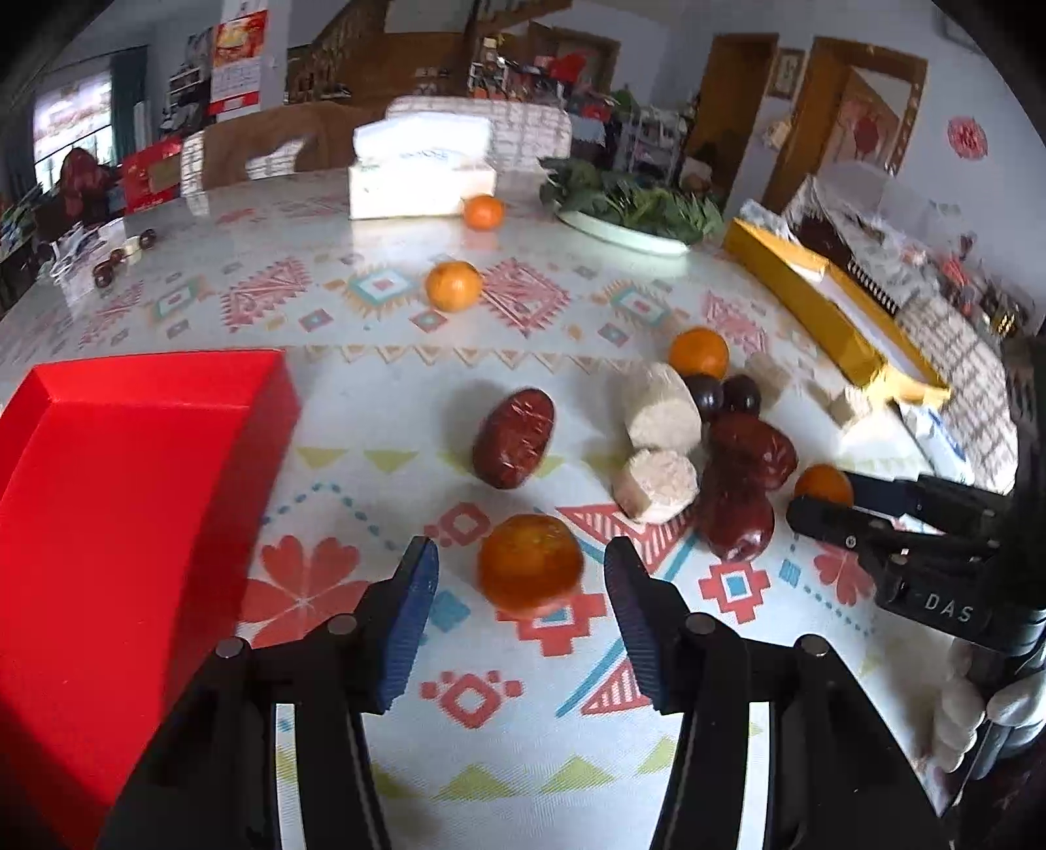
[INFO] the yellow box seen at (x=775, y=261) depth: 0.36 m
[INFO] the orange seen at (x=531, y=561) aperture needed: 0.03 m
[INFO] nearest to cam (the white tissue pack seen at (x=419, y=163)|the orange seen at (x=531, y=561)): The orange
[INFO] the white tissue pack seen at (x=419, y=163) ↔ the yellow box seen at (x=775, y=261) distance: 0.40 m
